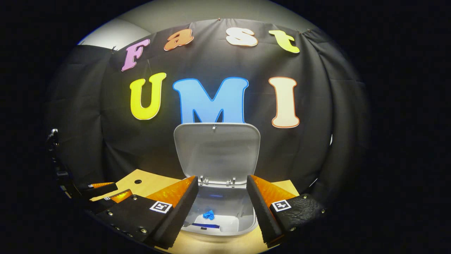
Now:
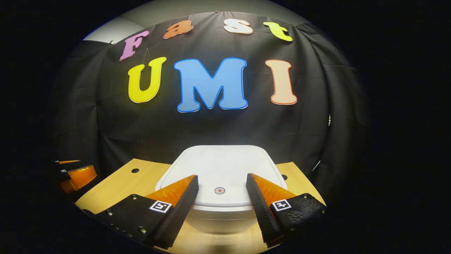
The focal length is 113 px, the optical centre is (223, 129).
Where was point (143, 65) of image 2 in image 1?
[144, 80]
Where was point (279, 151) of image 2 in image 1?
[277, 171]
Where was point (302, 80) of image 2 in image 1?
[307, 99]
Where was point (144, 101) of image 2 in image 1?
[146, 119]
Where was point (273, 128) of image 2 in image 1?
[272, 150]
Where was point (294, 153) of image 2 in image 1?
[291, 173]
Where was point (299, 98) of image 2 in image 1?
[301, 120]
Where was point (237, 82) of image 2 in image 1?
[237, 105]
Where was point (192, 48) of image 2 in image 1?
[192, 64]
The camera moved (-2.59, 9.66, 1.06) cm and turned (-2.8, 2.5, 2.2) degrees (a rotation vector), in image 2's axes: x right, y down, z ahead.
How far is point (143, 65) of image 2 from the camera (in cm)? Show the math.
In image 1: (144, 80)
Lens distortion: too large to triangulate
Depth by eye ≈ 42.4 cm
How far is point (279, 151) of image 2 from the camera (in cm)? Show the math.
In image 1: (277, 171)
Lens distortion: too large to triangulate
Depth by eye ≈ 60.9 cm
